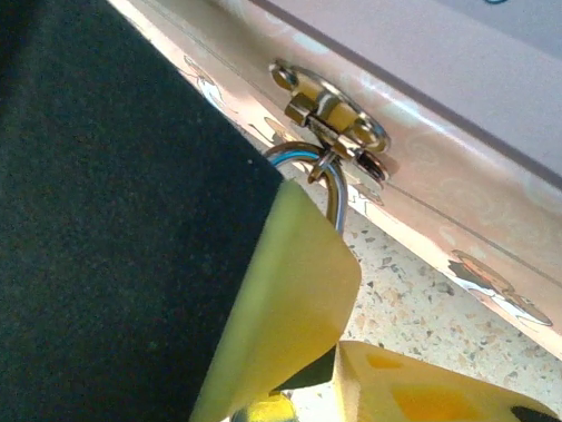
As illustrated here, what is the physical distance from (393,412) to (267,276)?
29 mm

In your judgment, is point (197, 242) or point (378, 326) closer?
point (197, 242)

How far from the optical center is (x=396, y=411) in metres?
0.064

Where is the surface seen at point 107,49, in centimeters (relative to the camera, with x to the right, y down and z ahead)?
(-1.7, -1.6, 4.2)

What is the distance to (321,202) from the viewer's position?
161 millimetres

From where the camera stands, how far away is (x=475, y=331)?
143 millimetres

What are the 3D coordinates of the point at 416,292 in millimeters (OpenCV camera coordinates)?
(46, 27, 149)

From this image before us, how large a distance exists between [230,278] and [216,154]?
1.6 cm

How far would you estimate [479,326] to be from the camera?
143 millimetres

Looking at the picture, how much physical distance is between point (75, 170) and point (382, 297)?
0.416 feet

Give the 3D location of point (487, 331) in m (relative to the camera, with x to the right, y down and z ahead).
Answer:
(0.067, 0.039, 0.143)

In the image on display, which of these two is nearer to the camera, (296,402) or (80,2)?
(80,2)

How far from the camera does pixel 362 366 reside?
7.8 cm

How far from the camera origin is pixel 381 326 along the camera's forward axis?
0.149m

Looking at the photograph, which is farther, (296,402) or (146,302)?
(296,402)

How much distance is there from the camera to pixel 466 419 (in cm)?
6.4

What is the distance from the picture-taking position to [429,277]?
0.488ft

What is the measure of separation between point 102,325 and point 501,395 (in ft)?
0.194

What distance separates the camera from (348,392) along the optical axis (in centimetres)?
8.4

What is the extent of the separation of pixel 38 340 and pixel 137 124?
0.078ft
